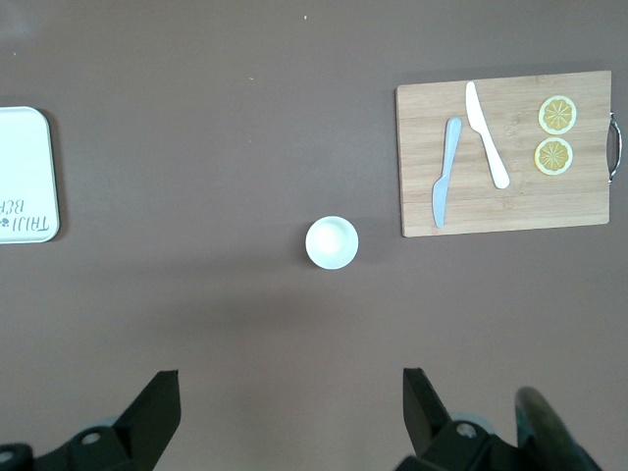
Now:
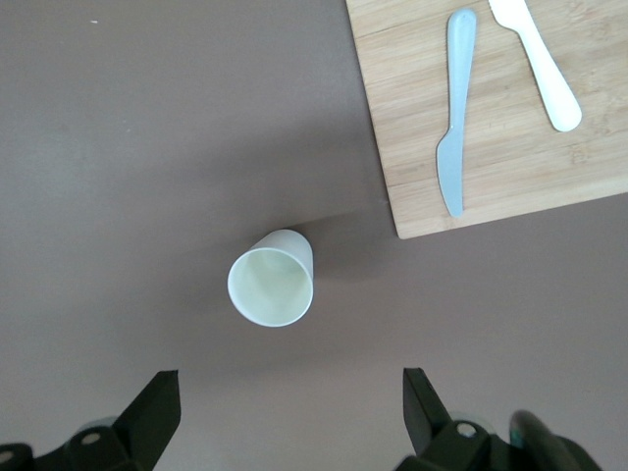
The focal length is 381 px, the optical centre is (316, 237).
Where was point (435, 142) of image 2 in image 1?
[433, 182]
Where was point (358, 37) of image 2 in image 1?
[400, 119]
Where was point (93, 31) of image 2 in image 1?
[249, 84]
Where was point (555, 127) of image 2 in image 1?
[496, 186]
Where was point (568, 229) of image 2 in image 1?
[500, 247]
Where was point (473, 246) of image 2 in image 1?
[446, 250]
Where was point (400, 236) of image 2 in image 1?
[405, 235]
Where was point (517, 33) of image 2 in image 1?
[480, 135]
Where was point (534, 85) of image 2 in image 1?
[486, 162]
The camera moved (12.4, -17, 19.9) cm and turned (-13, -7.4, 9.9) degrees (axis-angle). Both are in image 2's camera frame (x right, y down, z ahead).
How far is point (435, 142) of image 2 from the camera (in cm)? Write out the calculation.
Same point in image 1: (433, 182)
Lens distortion: small
Corrected for the turn = (433, 182) rotated by (13, 7.4, -9.9) degrees = (479, 57)
Parallax in y = 57 − 142 = -85 px
Pixels from centre = 57 − 237 = -180 px
Depth = (focal length × move down − pixels from centre × move ahead) ÷ parallax = (381 × (-17) − (-180) × 19.9) ÷ (-85) = (-6477 − (-3582)) ÷ (-85) = -2895 ÷ (-85) = 34.1 cm
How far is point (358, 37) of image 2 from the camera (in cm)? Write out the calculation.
Same point in image 1: (400, 119)
Lens distortion: small
Corrected for the turn = (400, 119) rotated by (13, 7.4, -9.9) degrees = (433, -11)
Parallax in x = 433 − 358 = 75 px
Pixels from centre = 433 − 316 = 117 px
Depth = (focal length × move right − pixels from centre × move ahead) ÷ parallax = (381 × 12.4 − 117 × 19.9) ÷ 75 = (4724.4 − 2328.3) ÷ 75 = 2396.1 ÷ 75 = 31.9 cm
